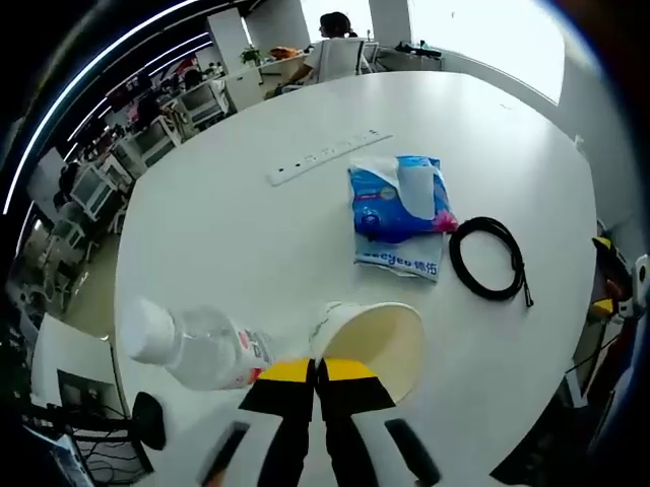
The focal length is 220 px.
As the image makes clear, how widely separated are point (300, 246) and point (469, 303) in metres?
0.239

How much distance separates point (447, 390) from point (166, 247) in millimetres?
518

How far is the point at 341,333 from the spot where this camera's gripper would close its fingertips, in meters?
0.026

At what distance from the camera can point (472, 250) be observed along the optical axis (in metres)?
0.246

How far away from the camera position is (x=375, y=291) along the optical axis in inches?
9.71

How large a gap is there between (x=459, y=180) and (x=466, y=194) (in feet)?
0.123

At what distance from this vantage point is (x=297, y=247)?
297mm

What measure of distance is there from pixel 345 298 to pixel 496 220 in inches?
10.25

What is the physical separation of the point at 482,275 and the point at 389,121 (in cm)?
43.7

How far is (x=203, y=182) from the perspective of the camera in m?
0.440

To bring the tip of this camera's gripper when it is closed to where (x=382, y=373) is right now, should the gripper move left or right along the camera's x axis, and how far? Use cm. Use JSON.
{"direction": "right", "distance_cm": 3.9}

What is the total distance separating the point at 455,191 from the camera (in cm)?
30.3

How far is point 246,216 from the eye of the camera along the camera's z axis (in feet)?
1.137

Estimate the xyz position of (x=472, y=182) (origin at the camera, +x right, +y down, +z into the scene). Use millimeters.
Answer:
(281, -140, 308)

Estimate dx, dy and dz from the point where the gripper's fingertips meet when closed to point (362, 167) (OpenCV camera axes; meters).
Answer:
(0.040, -0.133, 0.060)

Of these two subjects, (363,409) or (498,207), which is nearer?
(363,409)

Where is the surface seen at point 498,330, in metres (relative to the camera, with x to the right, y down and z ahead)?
(0.220, 0.091, 0.188)

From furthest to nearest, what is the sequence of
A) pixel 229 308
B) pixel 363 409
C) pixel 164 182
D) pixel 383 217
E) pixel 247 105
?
pixel 247 105
pixel 164 182
pixel 229 308
pixel 383 217
pixel 363 409

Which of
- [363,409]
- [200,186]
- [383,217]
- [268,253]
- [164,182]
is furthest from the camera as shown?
[164,182]

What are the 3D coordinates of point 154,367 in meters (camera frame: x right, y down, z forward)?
(-0.268, 0.178, 0.233)

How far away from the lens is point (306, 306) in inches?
9.90

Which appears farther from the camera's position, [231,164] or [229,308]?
[231,164]

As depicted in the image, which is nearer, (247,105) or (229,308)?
(229,308)

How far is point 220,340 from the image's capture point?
4.52 inches

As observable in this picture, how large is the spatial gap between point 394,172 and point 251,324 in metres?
0.243

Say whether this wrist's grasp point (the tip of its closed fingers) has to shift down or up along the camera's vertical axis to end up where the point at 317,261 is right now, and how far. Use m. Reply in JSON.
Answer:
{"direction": "up", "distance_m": 0.045}

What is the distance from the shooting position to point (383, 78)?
2.297ft
